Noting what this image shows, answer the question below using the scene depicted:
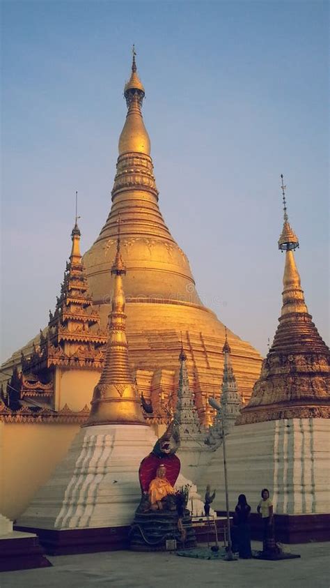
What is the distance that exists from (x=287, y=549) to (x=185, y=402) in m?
10.5

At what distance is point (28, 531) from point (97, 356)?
24.1ft

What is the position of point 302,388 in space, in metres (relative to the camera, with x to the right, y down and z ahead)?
(3.63, 2.50, 16.89)

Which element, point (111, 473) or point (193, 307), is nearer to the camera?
point (111, 473)

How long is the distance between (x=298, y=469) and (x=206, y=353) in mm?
16469

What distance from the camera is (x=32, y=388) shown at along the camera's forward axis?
20.5 m

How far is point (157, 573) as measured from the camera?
9664 millimetres

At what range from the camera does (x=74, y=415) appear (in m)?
19.4

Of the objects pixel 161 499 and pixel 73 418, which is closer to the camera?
pixel 161 499

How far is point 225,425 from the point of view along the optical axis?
20875 mm

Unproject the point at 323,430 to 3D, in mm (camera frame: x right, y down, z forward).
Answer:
(3856, 3322, 15578)

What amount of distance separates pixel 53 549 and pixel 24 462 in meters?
6.07

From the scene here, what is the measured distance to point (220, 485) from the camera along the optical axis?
56.8 feet

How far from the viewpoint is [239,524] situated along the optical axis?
11062 millimetres

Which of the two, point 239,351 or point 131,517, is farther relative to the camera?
point 239,351

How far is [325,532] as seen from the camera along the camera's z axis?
13734 mm

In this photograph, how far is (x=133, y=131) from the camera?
39781mm

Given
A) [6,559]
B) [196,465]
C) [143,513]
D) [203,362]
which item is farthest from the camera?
[203,362]

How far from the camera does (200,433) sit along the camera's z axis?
21.4 meters

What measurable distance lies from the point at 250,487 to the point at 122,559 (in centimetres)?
484

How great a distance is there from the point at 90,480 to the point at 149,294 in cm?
1959

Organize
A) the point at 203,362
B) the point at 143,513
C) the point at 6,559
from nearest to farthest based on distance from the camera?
the point at 6,559 → the point at 143,513 → the point at 203,362

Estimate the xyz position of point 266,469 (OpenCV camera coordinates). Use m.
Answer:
(2.44, 4.23, 15.41)
